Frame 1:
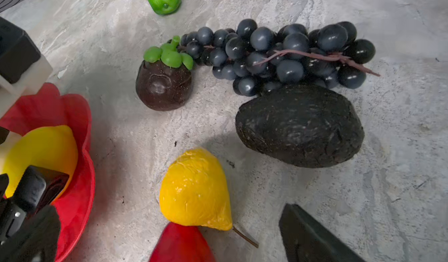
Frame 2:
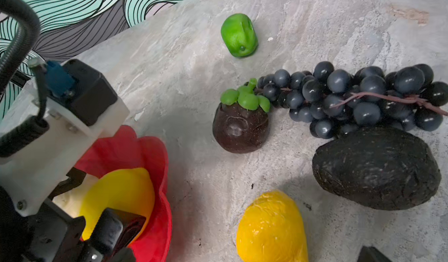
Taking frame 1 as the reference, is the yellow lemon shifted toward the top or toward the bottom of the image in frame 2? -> Toward the bottom.
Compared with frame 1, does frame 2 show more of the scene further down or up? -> Up.
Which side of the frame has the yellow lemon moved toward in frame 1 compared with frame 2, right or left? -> Left.
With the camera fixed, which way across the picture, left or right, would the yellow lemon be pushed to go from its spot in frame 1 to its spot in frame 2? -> Right.
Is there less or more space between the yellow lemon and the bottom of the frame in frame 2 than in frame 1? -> Less.
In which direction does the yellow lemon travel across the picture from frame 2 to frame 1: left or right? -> Left.
